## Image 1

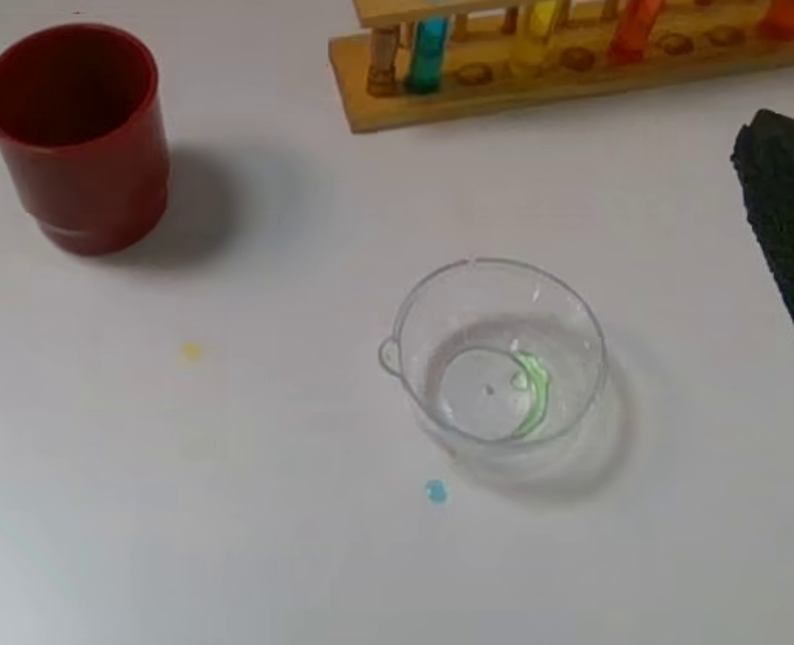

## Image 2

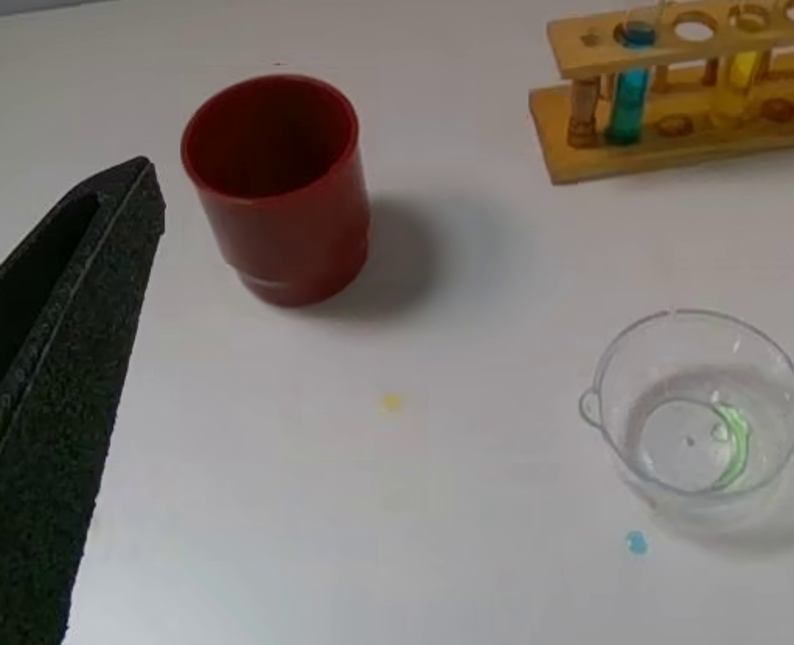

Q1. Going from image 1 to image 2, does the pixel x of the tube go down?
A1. no

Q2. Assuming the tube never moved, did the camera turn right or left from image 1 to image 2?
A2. left

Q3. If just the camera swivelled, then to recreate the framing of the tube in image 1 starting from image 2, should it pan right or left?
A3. right

